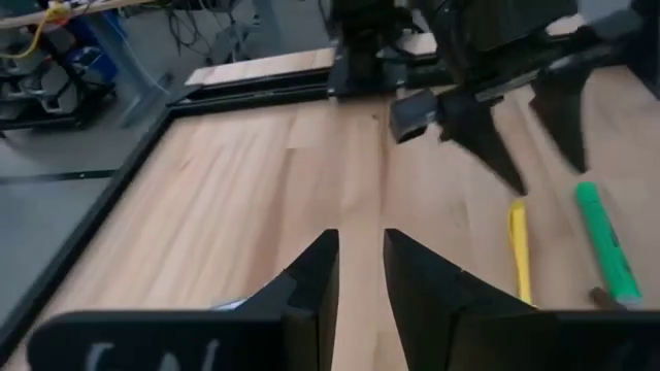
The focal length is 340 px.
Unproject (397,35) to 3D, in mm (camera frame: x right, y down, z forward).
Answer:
(105, -247, 538)

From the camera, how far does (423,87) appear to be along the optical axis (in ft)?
1.70

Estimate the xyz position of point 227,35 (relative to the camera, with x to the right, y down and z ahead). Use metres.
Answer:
(-0.876, -1.272, 2.762)

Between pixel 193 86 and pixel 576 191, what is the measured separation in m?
0.64

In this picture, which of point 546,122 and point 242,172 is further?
point 242,172

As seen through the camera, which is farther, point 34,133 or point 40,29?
point 34,133

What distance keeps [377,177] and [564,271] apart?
0.692 feet

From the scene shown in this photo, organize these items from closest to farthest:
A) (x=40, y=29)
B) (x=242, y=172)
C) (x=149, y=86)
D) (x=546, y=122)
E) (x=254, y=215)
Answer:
1. (x=546, y=122)
2. (x=254, y=215)
3. (x=242, y=172)
4. (x=40, y=29)
5. (x=149, y=86)

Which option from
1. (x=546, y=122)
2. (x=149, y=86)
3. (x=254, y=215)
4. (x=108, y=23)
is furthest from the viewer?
(x=149, y=86)

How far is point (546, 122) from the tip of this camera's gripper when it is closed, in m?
0.23

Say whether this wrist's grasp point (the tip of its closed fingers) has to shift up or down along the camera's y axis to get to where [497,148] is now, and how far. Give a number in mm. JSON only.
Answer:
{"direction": "up", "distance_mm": 48}

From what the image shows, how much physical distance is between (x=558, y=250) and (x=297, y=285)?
1.064 ft

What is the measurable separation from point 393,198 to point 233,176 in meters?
0.23

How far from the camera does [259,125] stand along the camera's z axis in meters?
0.55

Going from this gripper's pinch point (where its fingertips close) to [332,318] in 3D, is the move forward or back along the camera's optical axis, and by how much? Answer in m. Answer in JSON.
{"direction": "back", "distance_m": 0.027}

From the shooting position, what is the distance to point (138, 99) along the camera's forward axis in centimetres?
258.0

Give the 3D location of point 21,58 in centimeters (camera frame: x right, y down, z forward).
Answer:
(-199.8, -83.5, 212.4)

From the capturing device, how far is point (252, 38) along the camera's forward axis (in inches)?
109.07

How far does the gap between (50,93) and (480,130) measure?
299.0 cm

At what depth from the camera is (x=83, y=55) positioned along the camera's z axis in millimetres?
2697

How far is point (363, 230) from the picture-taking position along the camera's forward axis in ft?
1.21

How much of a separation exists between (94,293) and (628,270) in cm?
53.6

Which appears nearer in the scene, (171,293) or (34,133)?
(171,293)

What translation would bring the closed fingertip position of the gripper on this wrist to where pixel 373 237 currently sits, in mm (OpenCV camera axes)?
(34, 34, 248)

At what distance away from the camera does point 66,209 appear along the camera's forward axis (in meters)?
1.93

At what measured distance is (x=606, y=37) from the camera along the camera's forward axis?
22.6 cm

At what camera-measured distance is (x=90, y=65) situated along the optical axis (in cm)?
262.0
